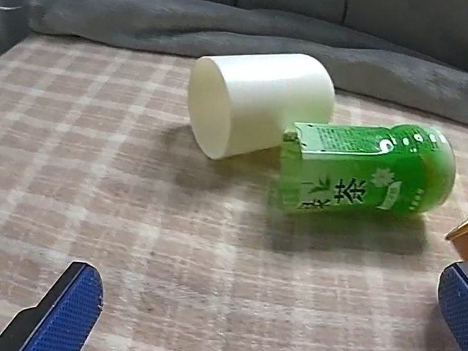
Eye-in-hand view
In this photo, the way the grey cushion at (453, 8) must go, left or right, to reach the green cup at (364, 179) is left.
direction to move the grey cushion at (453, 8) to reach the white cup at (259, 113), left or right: left
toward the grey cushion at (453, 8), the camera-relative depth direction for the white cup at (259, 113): farther
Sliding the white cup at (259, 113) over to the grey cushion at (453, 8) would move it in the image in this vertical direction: up.
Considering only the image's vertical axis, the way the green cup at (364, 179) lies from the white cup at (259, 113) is down.
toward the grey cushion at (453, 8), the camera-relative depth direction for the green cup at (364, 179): farther
